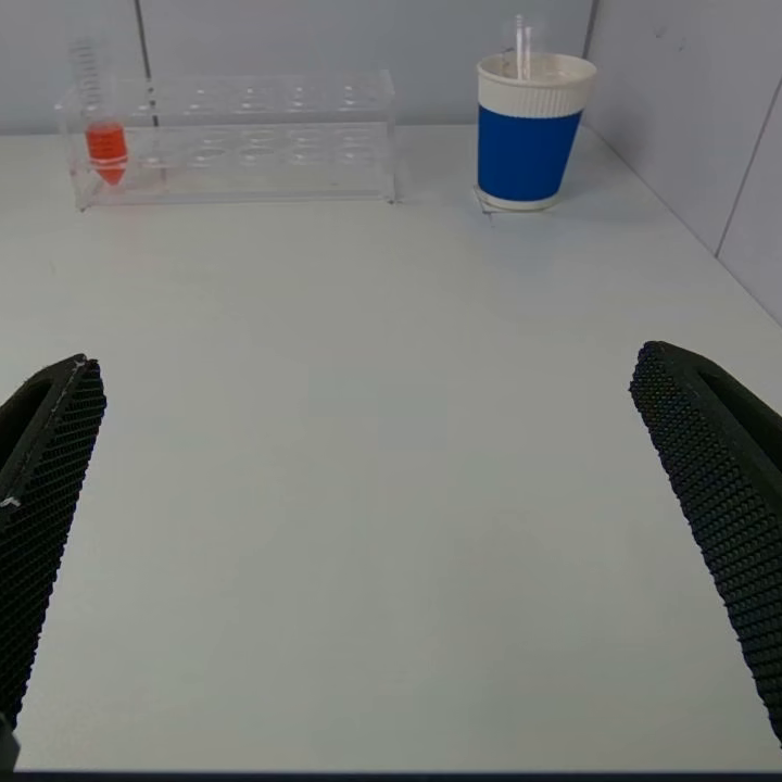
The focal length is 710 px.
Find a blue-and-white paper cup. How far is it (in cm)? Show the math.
Pixel: (528, 110)
Endpoints: (536, 54), (536, 209)
Apparent span = 209 − 54 = 155 px
True span ≈ 10.7 cm
Distance = focal length × true span ÷ apparent span = 710 × 10.7 ÷ 155 = 49.0 cm
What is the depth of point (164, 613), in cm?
25.2
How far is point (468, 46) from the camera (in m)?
0.632
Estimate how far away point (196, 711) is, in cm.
22.2
